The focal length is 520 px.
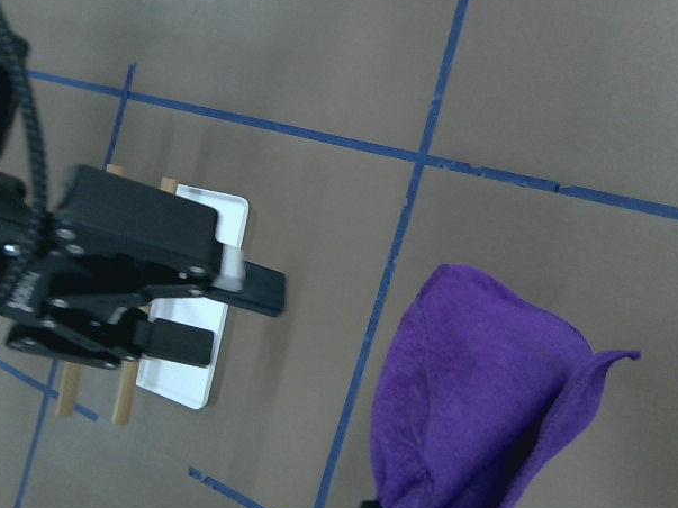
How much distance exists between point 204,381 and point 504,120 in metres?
0.422

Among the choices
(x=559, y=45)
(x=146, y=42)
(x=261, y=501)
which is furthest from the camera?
(x=146, y=42)

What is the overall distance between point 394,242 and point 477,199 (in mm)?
90

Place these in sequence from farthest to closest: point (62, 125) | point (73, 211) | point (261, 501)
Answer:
point (62, 125)
point (261, 501)
point (73, 211)

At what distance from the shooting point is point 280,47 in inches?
22.86

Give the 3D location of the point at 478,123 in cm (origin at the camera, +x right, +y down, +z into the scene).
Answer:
(13.2, -12.4, 49.1)

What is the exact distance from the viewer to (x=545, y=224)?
0.462 metres

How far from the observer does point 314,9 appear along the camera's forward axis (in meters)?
0.567

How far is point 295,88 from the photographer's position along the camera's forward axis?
57.1 cm

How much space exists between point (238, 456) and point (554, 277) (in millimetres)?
378

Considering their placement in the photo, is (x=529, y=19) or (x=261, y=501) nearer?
(x=529, y=19)

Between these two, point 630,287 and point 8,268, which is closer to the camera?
point 8,268

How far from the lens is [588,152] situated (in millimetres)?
452

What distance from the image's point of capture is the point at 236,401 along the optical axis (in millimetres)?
575

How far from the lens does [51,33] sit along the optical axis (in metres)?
0.725

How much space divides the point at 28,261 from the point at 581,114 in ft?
1.432

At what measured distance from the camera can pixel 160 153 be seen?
638 mm

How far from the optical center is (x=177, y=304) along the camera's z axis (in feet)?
2.010

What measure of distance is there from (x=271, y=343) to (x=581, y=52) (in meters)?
0.413

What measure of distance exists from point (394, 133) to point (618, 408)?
32.1 cm

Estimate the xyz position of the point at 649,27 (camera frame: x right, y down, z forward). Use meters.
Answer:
(0.266, -0.194, 0.439)

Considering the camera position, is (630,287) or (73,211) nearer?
(73,211)

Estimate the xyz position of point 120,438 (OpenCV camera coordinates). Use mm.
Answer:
(-264, 224, 634)
